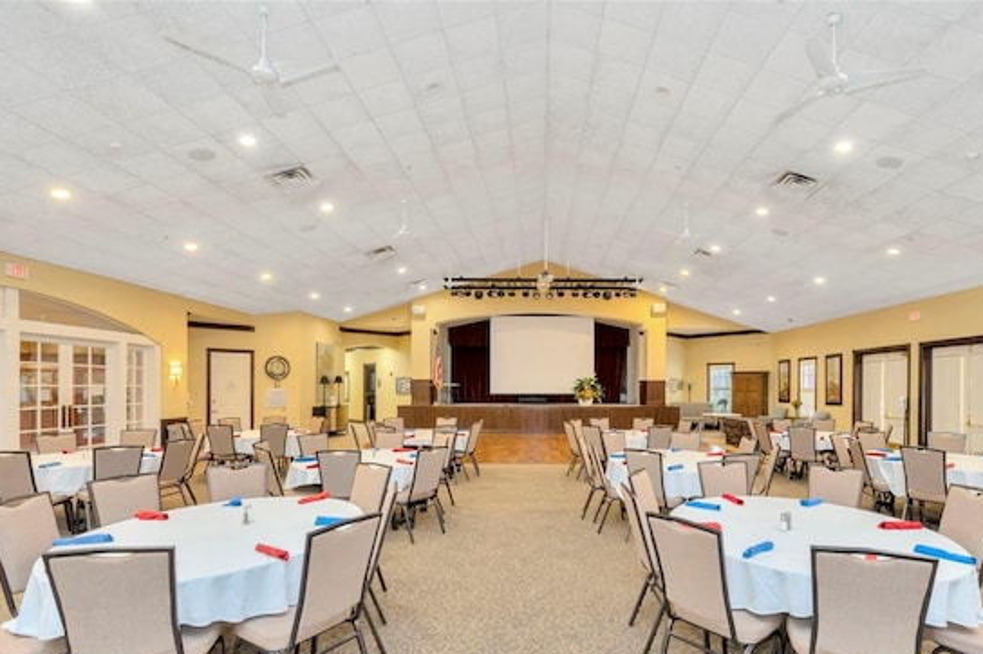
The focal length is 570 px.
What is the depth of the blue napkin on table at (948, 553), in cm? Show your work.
Edge pixels: (913, 547), (976, 562)
Actual size ≈ 29.3 cm
Size in the image = √((976 - 913)² + (562 - 547)²) = 65 px
Depth = focal length · actual size / size in the image = 570 · 29.3 / 65 = 256.9 cm
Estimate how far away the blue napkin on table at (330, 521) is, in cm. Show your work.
Edge pixels: (315, 518), (350, 518)
Actual size ≈ 20.2 cm
Size in the image = 350 - 315 = 35 px
Depth = focal length · actual size / size in the image = 570 · 20.2 / 35 = 329.0 cm
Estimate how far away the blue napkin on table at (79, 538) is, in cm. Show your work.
Edge pixels: (53, 541), (113, 537)
Actual size ≈ 29.0 cm
Size in the image = √((113 - 53)² + (541 - 537)²) = 60 px
Depth = focal length · actual size / size in the image = 570 · 29.0 / 60 = 275.5 cm
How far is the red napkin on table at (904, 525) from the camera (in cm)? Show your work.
Edge pixels: (878, 525), (923, 525)
Actual size ≈ 24.9 cm
Size in the image = 923 - 878 = 45 px
Depth = focal length · actual size / size in the image = 570 · 24.9 / 45 = 315.4 cm
